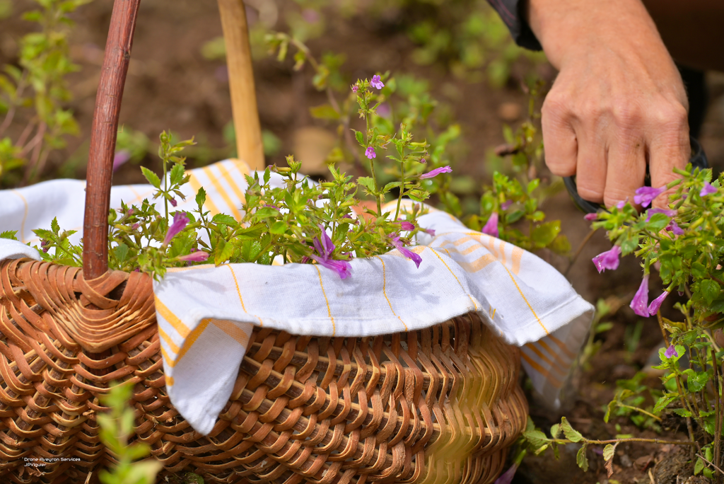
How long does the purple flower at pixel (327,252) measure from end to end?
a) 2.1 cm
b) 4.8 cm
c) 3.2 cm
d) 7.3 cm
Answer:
c) 3.2 cm
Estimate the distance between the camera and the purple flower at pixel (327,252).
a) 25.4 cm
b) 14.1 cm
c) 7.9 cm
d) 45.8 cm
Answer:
d) 45.8 cm
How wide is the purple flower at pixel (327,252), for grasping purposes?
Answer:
1.3 cm.
